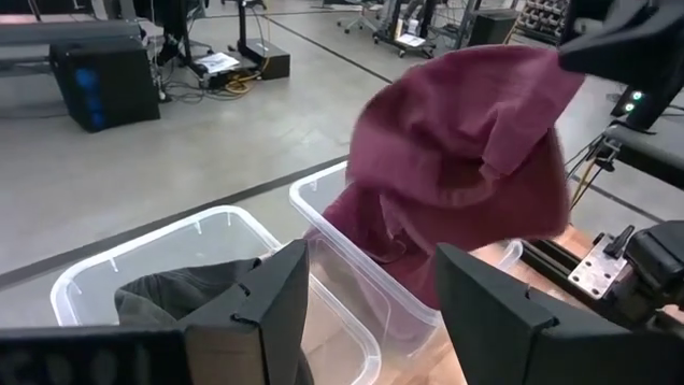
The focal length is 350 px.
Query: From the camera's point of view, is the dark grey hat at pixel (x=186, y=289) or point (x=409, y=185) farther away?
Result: the dark grey hat at pixel (x=186, y=289)
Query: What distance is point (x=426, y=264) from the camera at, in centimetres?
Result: about 39.8 cm
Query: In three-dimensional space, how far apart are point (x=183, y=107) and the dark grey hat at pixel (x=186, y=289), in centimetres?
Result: about 275.0 cm
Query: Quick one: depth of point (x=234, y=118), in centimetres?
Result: about 272.6 cm
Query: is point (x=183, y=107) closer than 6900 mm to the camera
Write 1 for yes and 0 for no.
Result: 1
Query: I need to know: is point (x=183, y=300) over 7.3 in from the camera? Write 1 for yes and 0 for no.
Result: 1
